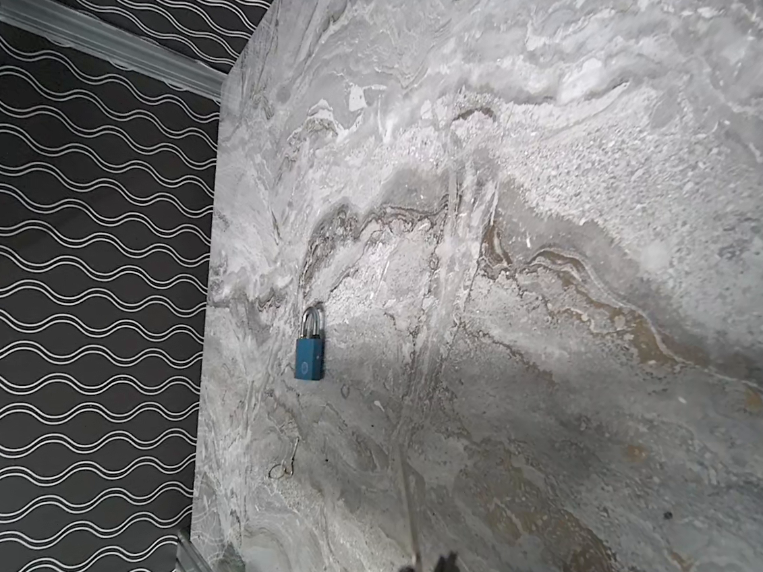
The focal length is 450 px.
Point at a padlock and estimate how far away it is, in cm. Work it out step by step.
Position in the image: (308, 368)
Opposite edges: (308, 379), (310, 306)
Apparent span = sqrt((310 - 308)^2 + (379 - 306)^2) = 73 px
Real span: about 6.5 cm
Distance from the camera = focal length * real span / apparent span = 450 * 6.5 / 73 = 40.1 cm
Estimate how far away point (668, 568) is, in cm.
17.1
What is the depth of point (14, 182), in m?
0.643
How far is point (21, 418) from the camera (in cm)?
63.6
